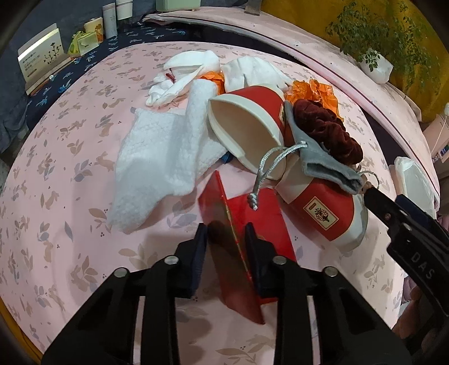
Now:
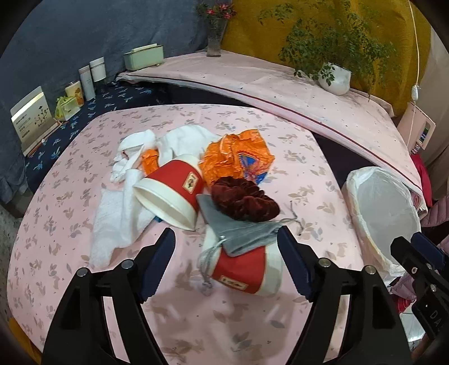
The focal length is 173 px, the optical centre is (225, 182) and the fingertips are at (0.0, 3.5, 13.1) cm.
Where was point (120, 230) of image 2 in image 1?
[169, 168]
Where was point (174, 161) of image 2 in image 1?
[259, 87]
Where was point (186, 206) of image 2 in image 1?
[280, 138]
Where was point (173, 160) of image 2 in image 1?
[256, 86]
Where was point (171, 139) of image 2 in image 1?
[245, 64]
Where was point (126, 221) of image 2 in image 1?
[189, 152]
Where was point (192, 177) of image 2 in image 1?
[283, 109]
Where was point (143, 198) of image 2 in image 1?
[217, 120]
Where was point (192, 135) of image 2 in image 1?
[266, 68]
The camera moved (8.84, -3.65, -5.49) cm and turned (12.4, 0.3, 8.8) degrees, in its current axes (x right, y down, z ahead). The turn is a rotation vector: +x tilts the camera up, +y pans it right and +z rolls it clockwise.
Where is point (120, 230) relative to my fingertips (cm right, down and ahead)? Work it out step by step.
In image 1: (169, 168)
Lens distortion: too large to triangulate
Depth ~ 17.7 cm
Right of the camera ~ -12.8 cm
Down from the camera ~ 5.9 cm
From the fingertips = (right, down, depth) - fingertips = (-12.8, 5.9, 17.7) - (0.0, 3.5, 13.1) = (-12.8, 2.4, 4.6) cm
Between the fingers? no
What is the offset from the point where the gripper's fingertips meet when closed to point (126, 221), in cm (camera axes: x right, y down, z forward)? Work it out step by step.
In image 1: (189, 152)
Lens distortion: too large to triangulate
Depth ~ 17.5 cm
Right of the camera ~ -11.5 cm
Down from the camera ~ 4.6 cm
From the fingertips = (right, down, depth) - fingertips = (-11.5, 4.6, 17.5) - (0.0, 3.5, 13.1) = (-11.5, 1.1, 4.4) cm
Between the fingers? no
